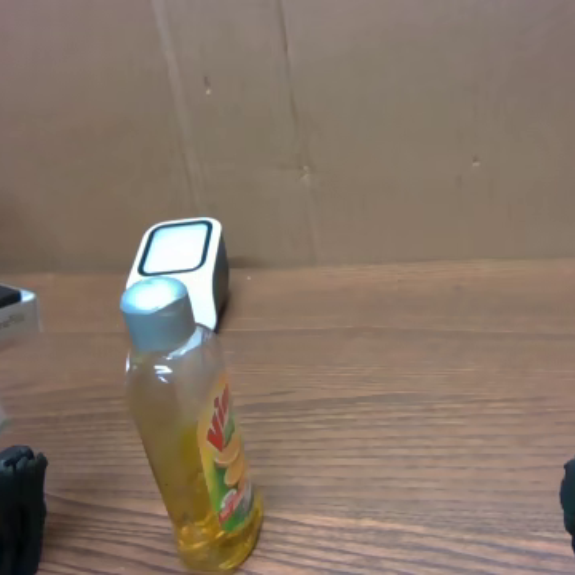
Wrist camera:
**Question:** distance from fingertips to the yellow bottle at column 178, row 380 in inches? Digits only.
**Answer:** 6.2

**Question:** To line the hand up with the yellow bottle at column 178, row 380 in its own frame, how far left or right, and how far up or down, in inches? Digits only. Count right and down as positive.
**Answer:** -2.5, 2.7

